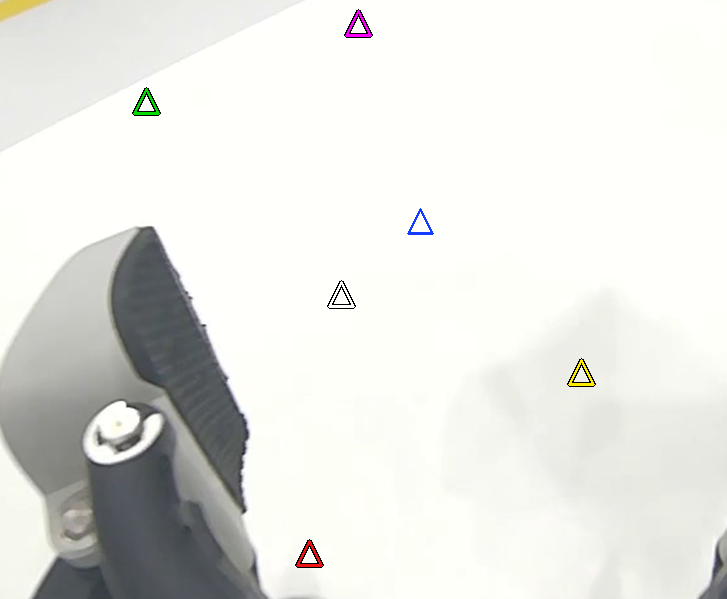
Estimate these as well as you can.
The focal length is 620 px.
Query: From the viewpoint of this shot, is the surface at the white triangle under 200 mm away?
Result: No
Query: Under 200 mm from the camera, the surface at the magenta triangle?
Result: No
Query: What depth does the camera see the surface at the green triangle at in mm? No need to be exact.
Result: 418 mm
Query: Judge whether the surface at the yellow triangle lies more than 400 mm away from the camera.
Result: No
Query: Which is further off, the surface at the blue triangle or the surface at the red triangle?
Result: The surface at the blue triangle
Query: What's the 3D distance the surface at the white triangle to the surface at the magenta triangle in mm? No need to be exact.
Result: 241 mm
